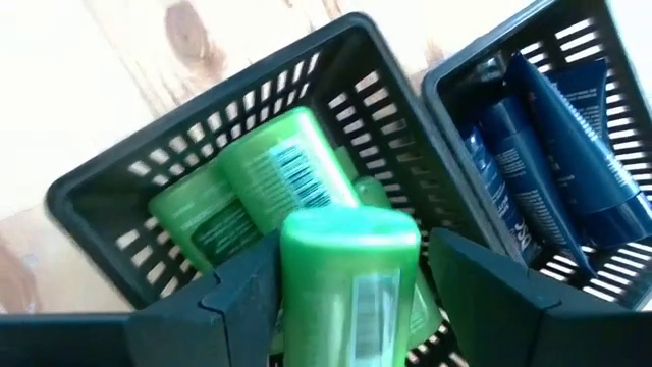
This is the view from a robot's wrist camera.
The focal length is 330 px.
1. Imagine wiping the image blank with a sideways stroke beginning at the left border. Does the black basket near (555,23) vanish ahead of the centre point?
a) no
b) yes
a
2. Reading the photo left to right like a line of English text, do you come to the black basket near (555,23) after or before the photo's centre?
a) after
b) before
a
